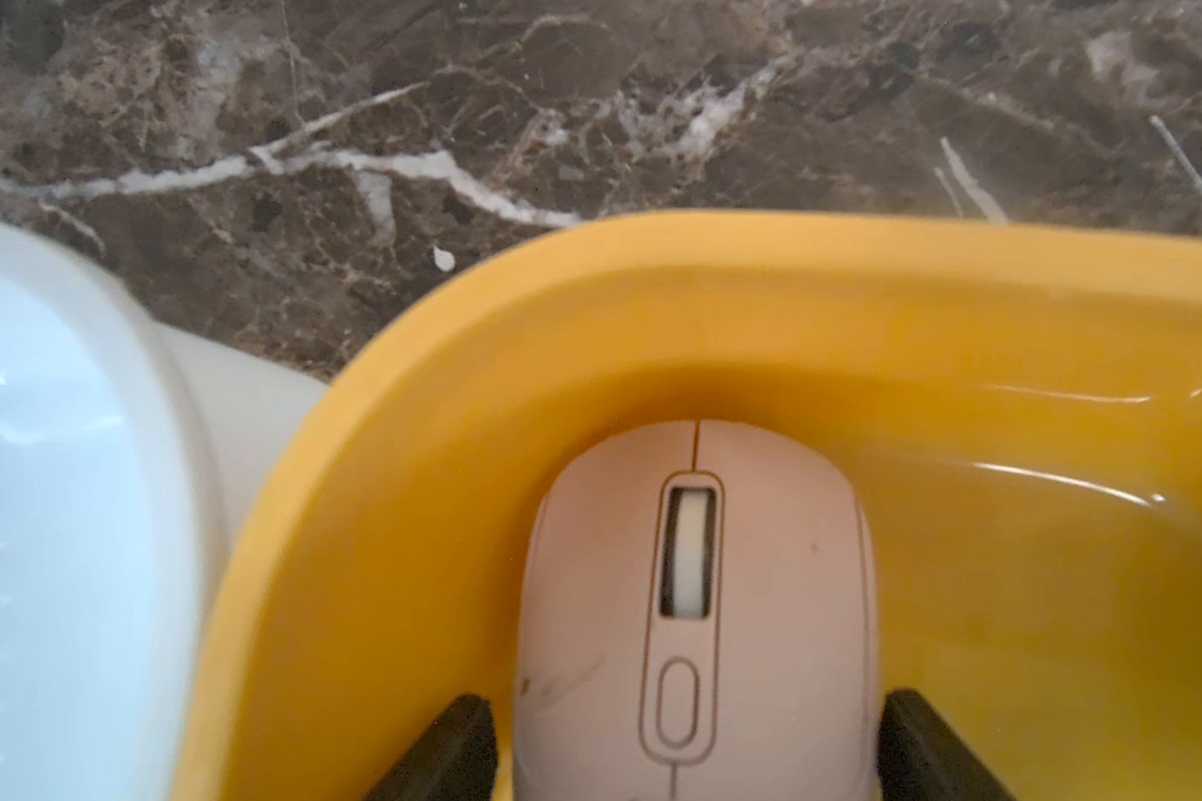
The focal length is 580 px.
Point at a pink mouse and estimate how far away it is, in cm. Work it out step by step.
Pixel: (694, 649)
Opposite edges: (516, 667), (878, 667)
Size in pixels = 878 − 516 = 362 px
Actual size ≈ 5.2 cm
Distance = focal length × actual size / size in pixels = 580 × 5.2 / 362 = 8.3 cm
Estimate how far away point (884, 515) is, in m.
0.112
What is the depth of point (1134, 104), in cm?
12.1
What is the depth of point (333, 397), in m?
0.064
